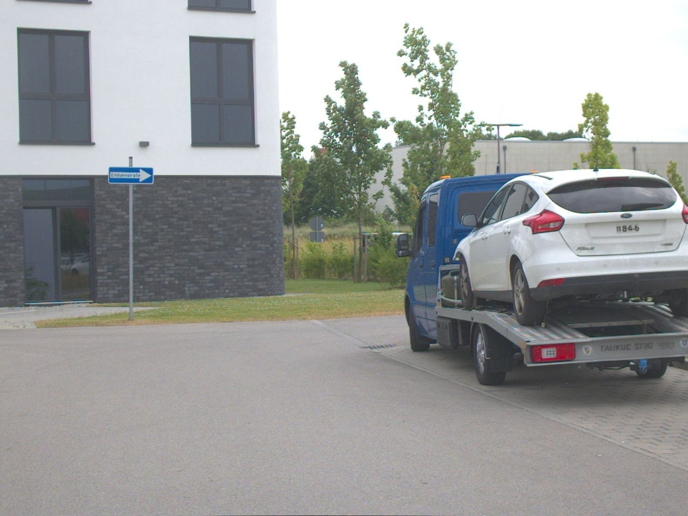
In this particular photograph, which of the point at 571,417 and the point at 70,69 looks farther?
the point at 70,69

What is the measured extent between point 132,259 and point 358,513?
25.8m

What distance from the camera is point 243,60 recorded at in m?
35.4

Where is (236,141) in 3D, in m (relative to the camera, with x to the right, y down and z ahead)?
(-2.56, -2.74, 34.95)

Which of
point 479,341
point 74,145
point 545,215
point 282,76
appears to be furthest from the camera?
point 282,76

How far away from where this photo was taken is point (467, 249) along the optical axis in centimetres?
1777

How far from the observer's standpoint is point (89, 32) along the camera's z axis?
3311 cm

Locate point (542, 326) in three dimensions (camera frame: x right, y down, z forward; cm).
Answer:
(187, 64, 1391)

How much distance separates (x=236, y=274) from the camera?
3480cm

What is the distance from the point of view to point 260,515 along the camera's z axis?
322 inches

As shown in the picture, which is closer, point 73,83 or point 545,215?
point 545,215

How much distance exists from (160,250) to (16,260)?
11.2 ft

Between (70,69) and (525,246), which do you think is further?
(70,69)

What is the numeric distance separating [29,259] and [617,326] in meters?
20.9

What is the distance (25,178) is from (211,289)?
5.11 metres

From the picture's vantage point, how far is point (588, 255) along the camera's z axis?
13.4 meters

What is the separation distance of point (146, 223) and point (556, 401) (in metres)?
20.9

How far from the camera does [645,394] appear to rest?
14.2 m

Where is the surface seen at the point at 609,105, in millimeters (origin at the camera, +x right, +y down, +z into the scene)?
(8693, -4937, 48298)

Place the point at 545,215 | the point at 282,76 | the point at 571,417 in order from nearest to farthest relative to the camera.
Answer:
1. the point at 571,417
2. the point at 545,215
3. the point at 282,76

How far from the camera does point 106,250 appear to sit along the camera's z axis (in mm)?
33445

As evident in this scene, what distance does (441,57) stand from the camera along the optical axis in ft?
127

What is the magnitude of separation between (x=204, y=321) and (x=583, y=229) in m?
13.9
